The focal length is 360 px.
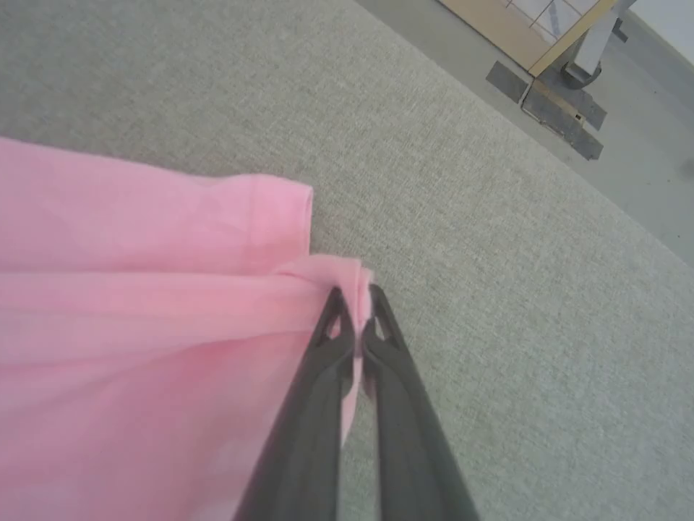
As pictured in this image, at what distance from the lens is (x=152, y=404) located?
111mm

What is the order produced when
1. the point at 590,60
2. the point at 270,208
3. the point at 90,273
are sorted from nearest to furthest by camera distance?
the point at 90,273 < the point at 270,208 < the point at 590,60

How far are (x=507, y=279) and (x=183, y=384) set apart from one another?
0.133m

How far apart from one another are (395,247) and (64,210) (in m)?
0.118

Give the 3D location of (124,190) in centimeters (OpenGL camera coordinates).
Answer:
(-7.7, 2.4, -12.2)

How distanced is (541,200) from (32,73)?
219mm

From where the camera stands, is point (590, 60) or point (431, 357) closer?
point (431, 357)

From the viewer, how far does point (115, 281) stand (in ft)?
0.367

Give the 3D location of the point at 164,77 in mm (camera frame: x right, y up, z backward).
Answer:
(-72, 72, -138)

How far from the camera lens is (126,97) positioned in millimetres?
133

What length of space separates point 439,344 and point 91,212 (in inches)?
5.31

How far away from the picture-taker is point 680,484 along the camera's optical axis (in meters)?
0.157

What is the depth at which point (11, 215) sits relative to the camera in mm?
112

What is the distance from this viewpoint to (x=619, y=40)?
26.81 inches

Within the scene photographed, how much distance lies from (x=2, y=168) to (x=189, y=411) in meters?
0.102

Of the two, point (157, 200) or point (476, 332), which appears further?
point (476, 332)

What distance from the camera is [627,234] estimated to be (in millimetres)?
182

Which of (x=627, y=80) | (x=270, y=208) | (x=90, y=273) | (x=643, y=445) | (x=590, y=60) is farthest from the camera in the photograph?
(x=627, y=80)

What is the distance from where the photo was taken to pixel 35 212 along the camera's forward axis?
0.113 metres

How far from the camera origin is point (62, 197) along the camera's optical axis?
11.6cm

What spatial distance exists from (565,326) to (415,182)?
3.63 inches

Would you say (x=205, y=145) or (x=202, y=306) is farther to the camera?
(x=205, y=145)

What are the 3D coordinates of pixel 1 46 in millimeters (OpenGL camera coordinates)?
(-129, 80, -125)
